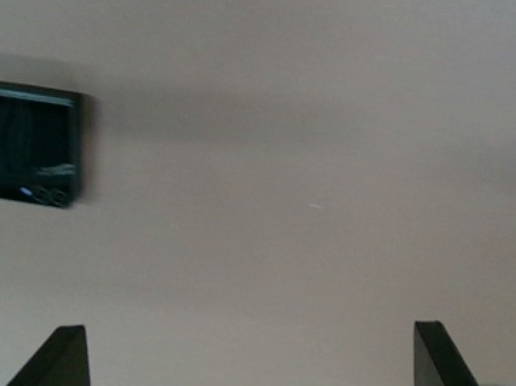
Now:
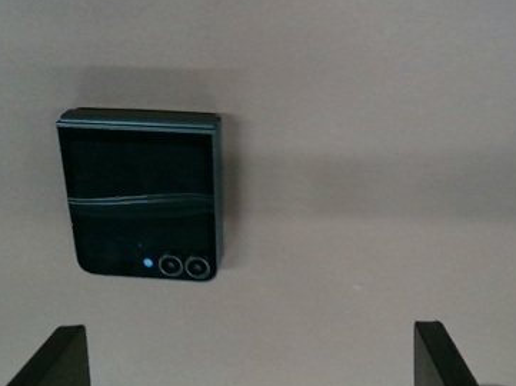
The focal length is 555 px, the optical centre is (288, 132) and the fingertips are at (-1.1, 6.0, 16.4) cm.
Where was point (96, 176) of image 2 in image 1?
out of view
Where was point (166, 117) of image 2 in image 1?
[44, 93]
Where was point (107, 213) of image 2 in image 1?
[0, 154]
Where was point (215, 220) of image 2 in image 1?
[72, 167]
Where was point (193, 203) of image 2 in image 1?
[57, 153]
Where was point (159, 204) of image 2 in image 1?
[35, 152]
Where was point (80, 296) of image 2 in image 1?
out of view
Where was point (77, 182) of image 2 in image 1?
out of view
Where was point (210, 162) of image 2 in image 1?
[67, 126]
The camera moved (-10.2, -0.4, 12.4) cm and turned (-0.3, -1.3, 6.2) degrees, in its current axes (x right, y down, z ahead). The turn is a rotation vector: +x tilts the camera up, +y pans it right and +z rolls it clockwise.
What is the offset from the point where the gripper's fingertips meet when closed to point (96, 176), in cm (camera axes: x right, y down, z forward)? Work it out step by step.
In image 1: out of view, so can't triangulate
Estimated depth: about 25.1 cm
Right of the camera = (x - centre x) * depth / focal length = (96 - 288) * 25.1 / 555 = -8.7 cm
Down from the camera = (y - centre y) * depth / focal length = (176 - 132) * 25.1 / 555 = 2.0 cm
From the fingertips = (right, down, depth) - fingertips = (-8.7, 2.0, 25.1) - (-1.1, 6.0, 16.4) = (-7.6, -4.0, 8.7) cm
Between the fingers? no
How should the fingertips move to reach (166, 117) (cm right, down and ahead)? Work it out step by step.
In image 1: (44, 93)
Lens distortion: small
With the camera's turn undone = (44, 93) rotated by (0.3, 1.3, -6.2) degrees = (56, 116)
Parallax in x = 56 - 166 = -110 px
Pixels from centre = 56 - 288 = -232 px
Depth = (focal length * move right - pixels from centre * move ahead) / parallax = (555 * (-10.2) - (-232) * 12.4) / (-110) = (-5661 - (-2876.8)) / (-110) = -2784.2 / (-110) = 25.3 cm
Right of the camera = (x - centre x) * depth / focal length = (166 - 288) * 25.3 / 555 = -5.6 cm
Down from the camera = (y - centre y) * depth / focal length = (117 - 132) * 25.3 / 555 = -0.7 cm
From the fingertips = (right, down, depth) - fingertips = (-5.6, -0.7, 25.3) - (-1.1, 6.0, 16.4) = (-4.5, -6.7, 8.9) cm
Between the fingers? no
